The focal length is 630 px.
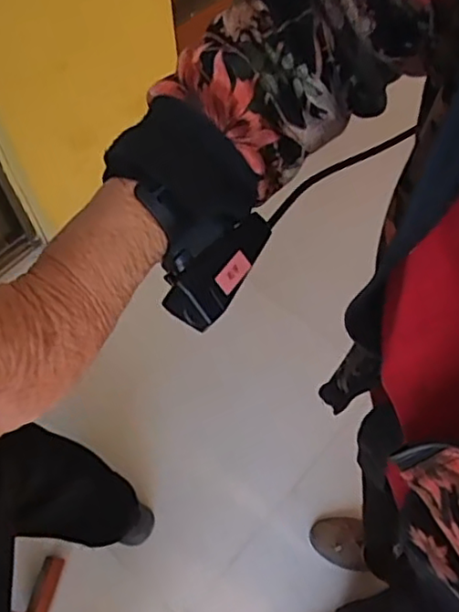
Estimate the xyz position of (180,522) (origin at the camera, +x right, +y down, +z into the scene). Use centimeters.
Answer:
(-9.3, 41.2, 121.6)

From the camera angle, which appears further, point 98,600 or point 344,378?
point 98,600

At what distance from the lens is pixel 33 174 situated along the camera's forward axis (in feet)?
4.607

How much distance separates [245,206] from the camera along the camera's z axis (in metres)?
0.352

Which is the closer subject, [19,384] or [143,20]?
[19,384]

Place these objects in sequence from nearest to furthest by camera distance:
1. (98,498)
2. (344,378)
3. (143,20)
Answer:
1. (344,378)
2. (98,498)
3. (143,20)

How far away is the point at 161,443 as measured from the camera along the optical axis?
1.247 m

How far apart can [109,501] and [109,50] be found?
886mm

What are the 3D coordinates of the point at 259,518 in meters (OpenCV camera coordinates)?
(0.059, 0.414, 1.229)

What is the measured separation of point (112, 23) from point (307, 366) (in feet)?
2.602

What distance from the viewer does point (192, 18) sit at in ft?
4.850

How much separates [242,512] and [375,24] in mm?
1076

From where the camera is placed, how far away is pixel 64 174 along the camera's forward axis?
145.9 centimetres

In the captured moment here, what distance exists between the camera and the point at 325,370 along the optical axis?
1.308m

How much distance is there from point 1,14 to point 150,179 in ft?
3.080

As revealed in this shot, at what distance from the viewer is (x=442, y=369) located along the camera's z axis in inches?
11.71

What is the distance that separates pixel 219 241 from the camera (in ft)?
1.153

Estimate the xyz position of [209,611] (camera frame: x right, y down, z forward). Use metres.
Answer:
(-0.036, 0.555, 1.153)

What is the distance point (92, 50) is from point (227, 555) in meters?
1.020

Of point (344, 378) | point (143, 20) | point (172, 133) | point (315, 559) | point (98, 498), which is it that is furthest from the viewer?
point (143, 20)

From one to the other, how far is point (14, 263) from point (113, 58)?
1.735 feet

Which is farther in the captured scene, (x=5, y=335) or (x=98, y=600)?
(x=98, y=600)

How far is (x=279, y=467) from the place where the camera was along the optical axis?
49.67 inches
